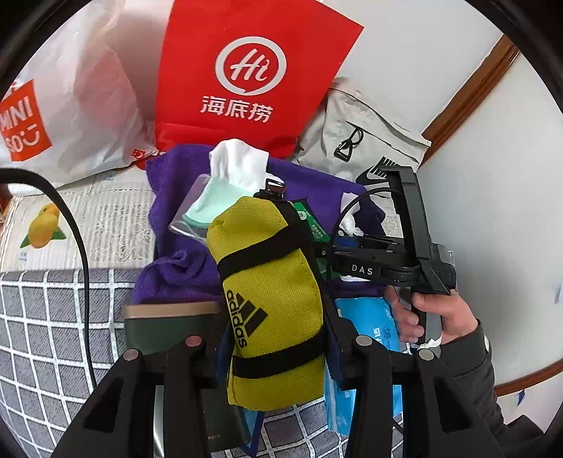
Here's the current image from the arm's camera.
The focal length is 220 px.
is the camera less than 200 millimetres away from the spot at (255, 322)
Yes.
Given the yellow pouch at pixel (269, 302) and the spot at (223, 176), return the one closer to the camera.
The yellow pouch at pixel (269, 302).
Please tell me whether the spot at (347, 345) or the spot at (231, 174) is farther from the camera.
The spot at (231, 174).
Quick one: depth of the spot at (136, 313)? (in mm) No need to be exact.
126 millimetres.
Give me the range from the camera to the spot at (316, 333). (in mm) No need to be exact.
91 millimetres.
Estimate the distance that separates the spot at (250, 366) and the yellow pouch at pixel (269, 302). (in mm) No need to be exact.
32 millimetres.
